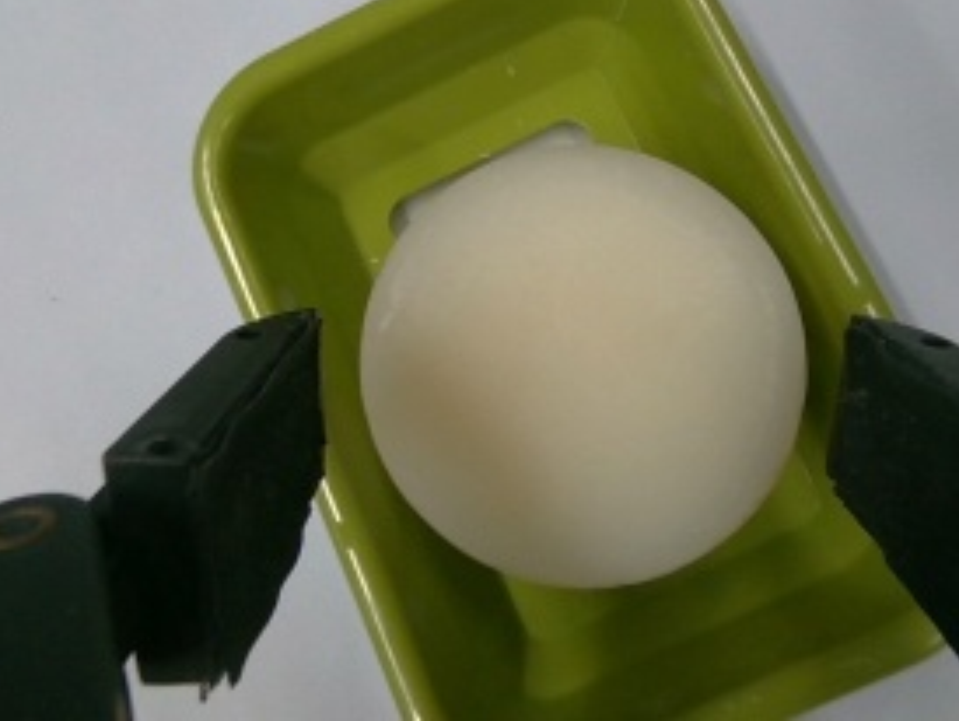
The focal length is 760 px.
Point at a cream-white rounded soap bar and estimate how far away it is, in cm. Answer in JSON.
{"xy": [582, 365], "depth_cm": 10.3}
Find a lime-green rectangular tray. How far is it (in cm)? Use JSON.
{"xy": [561, 29], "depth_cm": 13.8}
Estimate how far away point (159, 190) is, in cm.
16.5
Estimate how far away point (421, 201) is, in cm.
14.9
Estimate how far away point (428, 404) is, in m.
0.106
